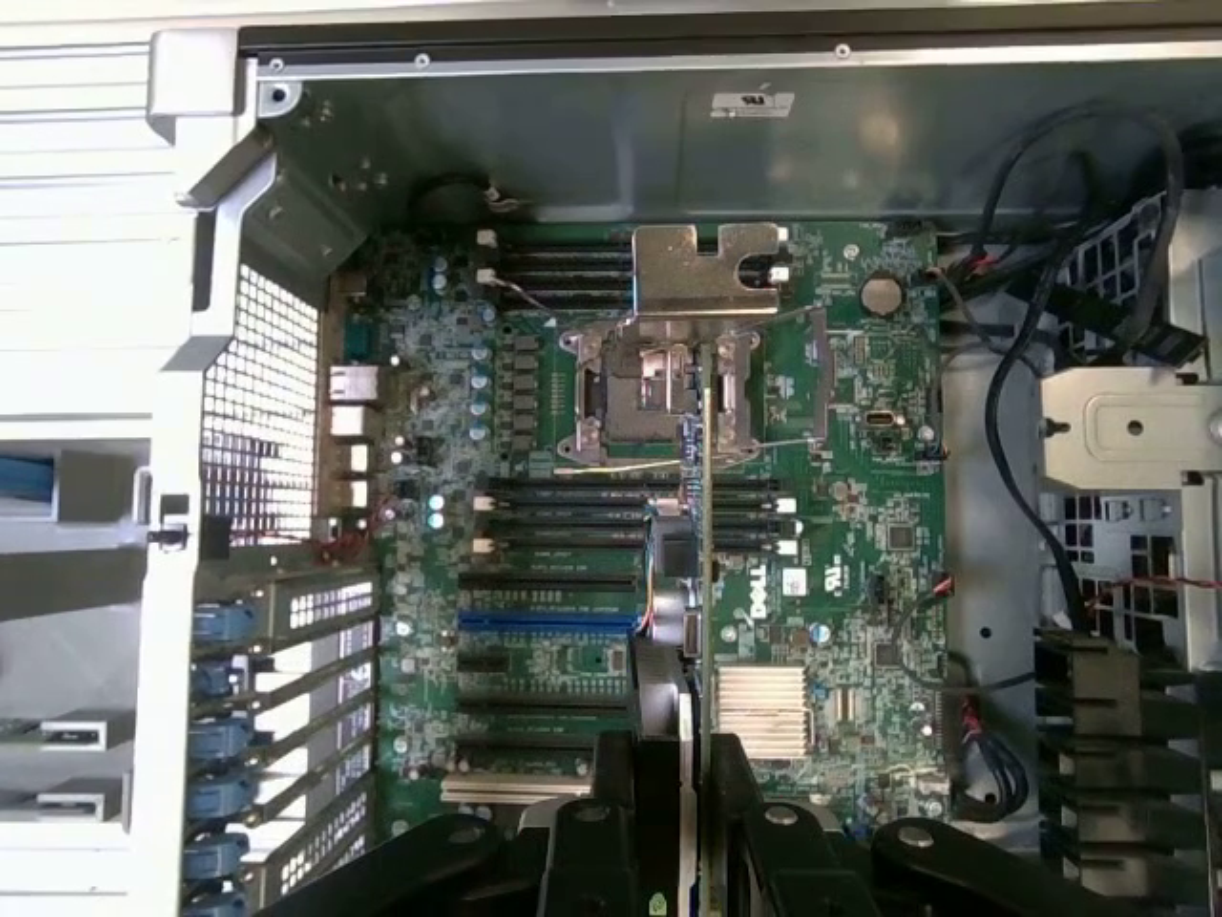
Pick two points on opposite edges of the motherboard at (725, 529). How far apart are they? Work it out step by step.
Physical span ≈ 28.7 cm
Opposite edges: (372, 532), (943, 528)
Apparent span = √((943 - 372)² + (532 - 528)²) = 571 px
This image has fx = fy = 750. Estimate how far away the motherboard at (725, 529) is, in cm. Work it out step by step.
Distance from the camera = focal length × physical span / apparent span = 750 × 28.7 / 571 = 37.7 cm
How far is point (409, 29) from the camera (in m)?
0.245
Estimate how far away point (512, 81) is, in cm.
25.0
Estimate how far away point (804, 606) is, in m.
0.369
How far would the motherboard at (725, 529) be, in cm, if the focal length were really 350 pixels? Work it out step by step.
Distance from the camera = focal length × physical span / apparent span = 350 × 28.7 / 571 = 17.6 cm
